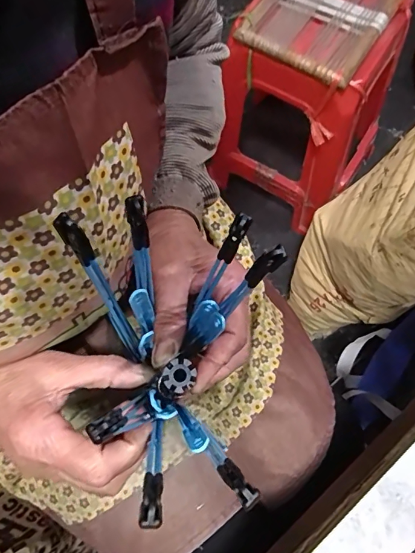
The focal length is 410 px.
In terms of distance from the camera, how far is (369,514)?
24.4cm

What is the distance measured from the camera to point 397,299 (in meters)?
0.60

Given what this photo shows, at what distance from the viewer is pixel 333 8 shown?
0.76m

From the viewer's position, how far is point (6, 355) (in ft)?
0.85

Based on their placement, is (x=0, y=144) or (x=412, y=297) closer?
(x=0, y=144)

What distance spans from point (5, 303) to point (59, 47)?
0.13 metres

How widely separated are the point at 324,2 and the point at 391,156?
0.34 meters

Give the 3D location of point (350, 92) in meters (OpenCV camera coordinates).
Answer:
(0.264, -0.340, 0.730)

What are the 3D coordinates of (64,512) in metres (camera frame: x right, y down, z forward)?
(-0.134, 0.222, 0.393)

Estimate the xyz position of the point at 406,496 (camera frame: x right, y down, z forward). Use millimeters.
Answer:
(124, 137, 247)

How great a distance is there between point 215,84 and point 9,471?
1.342ft

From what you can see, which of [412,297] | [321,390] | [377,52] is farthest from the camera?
[377,52]

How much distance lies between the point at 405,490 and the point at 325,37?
777 mm

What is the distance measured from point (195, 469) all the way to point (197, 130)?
1.063 ft

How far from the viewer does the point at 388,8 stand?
75.5 cm

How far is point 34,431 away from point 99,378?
0.162ft

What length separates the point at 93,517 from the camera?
1.253ft

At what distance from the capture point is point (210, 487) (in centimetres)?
39.5

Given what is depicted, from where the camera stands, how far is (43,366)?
0.27 m

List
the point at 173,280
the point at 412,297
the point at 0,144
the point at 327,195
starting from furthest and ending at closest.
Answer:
the point at 327,195, the point at 412,297, the point at 173,280, the point at 0,144

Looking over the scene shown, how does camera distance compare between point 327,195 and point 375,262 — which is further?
point 327,195

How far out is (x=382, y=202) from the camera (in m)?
0.60
